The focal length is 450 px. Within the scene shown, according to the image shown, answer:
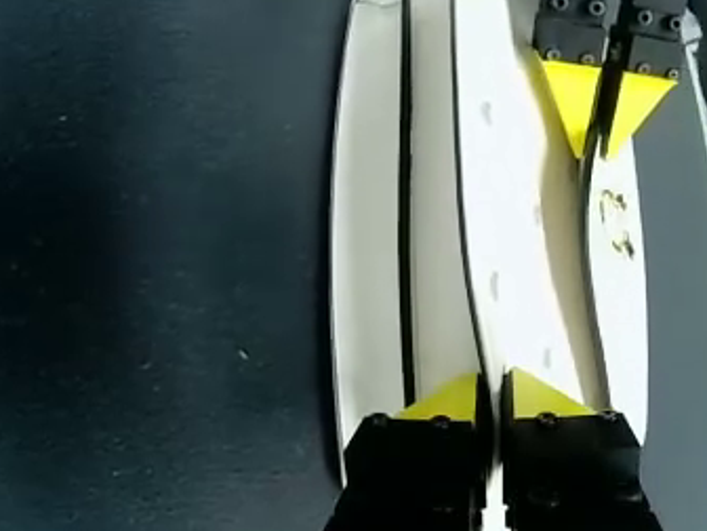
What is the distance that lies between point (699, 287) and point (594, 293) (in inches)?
11.95

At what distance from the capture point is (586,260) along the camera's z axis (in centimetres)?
13.7

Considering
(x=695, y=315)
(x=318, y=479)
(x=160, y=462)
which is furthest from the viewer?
(x=695, y=315)

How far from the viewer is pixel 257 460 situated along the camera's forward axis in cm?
13.5

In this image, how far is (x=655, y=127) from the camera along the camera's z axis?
298 mm

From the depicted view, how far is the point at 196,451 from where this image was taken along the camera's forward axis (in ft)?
0.413

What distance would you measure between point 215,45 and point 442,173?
0.090 m

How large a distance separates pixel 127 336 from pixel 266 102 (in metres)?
0.087

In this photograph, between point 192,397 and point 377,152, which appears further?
point 377,152

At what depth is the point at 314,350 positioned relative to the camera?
0.148 meters

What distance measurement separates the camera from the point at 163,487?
4.67 inches

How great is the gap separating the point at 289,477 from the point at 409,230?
0.092 meters

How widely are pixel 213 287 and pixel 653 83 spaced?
0.159 meters

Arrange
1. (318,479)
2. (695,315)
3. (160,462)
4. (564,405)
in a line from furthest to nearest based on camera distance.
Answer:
(695,315)
(318,479)
(160,462)
(564,405)

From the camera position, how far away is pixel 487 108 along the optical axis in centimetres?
11.2

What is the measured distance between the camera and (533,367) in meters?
0.118

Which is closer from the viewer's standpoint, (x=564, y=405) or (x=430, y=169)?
(x=564, y=405)

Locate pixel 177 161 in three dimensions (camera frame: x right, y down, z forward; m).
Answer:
(-0.057, -0.029, 0.130)

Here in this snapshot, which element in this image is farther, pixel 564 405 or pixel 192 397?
pixel 192 397

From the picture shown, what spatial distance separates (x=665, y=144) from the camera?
30.6cm

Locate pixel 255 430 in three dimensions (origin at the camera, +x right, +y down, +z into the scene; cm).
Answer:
(-3.4, 5.3, 13.6)

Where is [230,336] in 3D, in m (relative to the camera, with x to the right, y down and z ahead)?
(-0.039, 0.022, 0.135)
